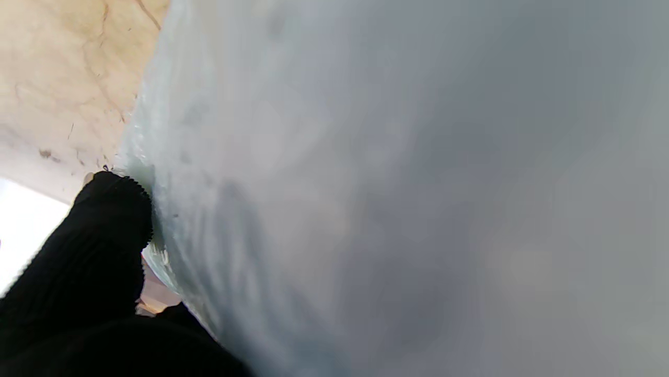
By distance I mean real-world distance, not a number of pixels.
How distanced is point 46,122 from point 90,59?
158mm

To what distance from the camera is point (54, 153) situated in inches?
12.91

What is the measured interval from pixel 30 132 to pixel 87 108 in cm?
16.0

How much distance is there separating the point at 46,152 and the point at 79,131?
14.6 cm

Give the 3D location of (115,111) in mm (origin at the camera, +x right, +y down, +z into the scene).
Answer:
(-141, -58, 189)

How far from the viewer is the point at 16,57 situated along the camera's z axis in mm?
164

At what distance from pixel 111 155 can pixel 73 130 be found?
0.04 metres

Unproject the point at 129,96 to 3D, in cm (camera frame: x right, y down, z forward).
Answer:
(-11.7, -6.0, 16.8)

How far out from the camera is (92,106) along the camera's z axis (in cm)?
19.1

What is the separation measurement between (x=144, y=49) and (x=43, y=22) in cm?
5.3

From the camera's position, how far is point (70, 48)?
5.62 inches

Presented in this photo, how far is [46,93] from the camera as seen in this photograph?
0.644 feet

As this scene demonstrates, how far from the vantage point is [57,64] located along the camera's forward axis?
0.16 metres

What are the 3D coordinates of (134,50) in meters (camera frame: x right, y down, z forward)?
(-0.089, -0.068, 0.131)

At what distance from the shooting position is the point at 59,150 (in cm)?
30.8

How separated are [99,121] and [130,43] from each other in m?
0.12

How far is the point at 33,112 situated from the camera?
0.764ft

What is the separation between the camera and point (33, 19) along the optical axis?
131mm
